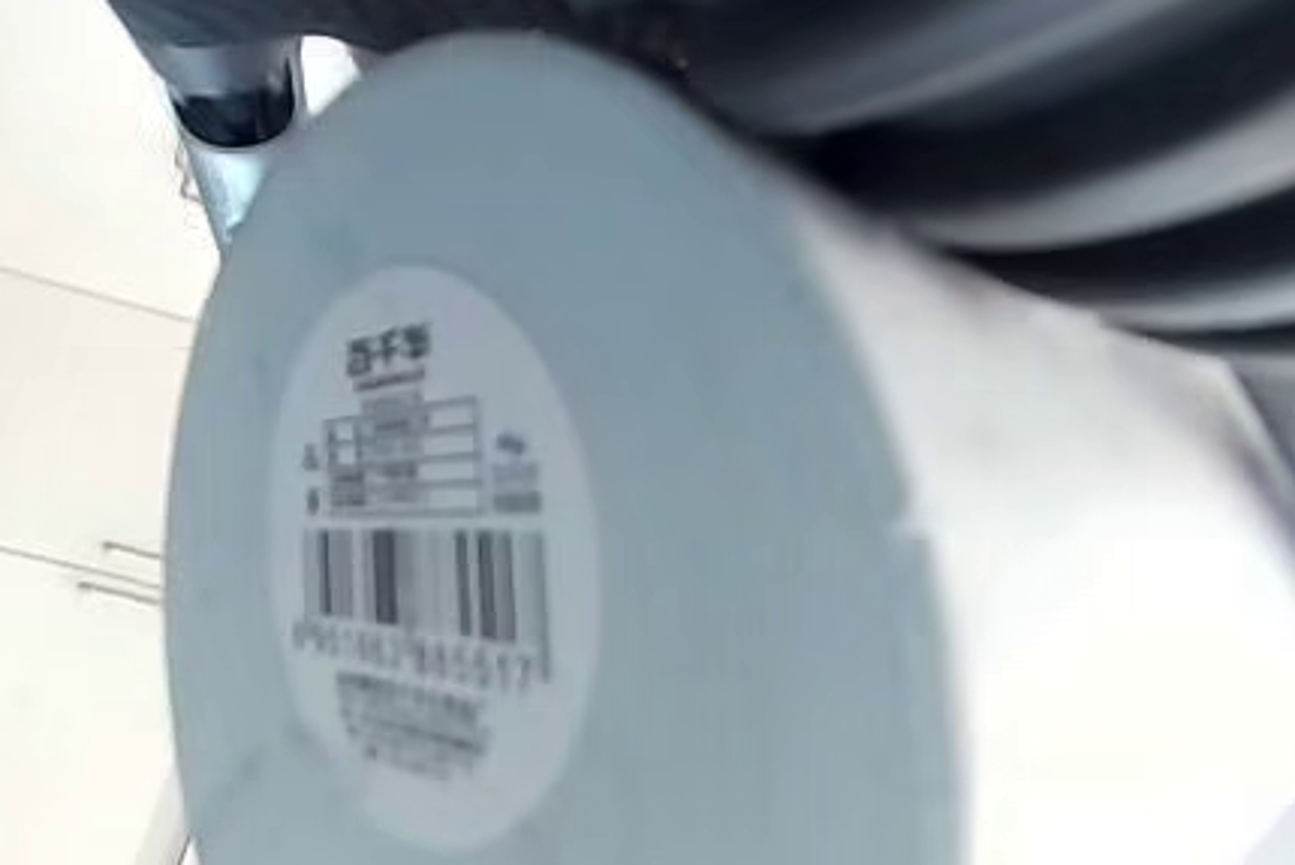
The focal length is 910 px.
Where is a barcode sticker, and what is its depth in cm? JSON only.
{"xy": [417, 556], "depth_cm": 7.6}
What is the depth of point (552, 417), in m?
0.07
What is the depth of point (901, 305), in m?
0.06
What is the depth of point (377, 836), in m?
0.08
